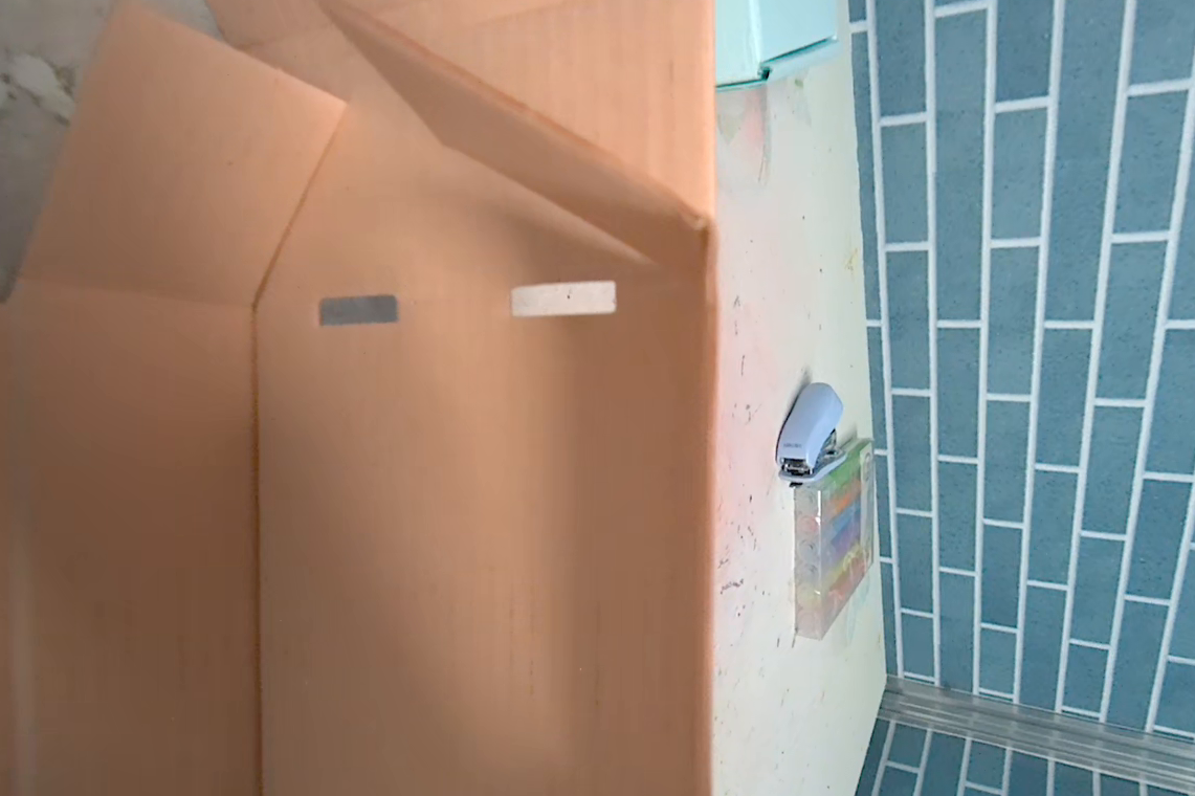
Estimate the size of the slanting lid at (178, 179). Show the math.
True size ≈ 4.3 cm
Edges: (132, 292), (232, 49)
Size in the image = √((232 − 132)² + (292 − 49)²) = 263 px
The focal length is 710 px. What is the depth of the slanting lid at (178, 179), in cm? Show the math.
Distance from the camera = focal length × true size ÷ size in the image = 710 × 4.3 ÷ 263 = 11.6 cm
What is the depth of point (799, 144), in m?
0.424
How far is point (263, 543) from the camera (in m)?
0.144
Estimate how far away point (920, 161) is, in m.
0.557
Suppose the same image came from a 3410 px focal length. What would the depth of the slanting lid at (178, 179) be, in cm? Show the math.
Distance from the camera = focal length × true size ÷ size in the image = 3410 × 4.3 ÷ 263 = 55.8 cm
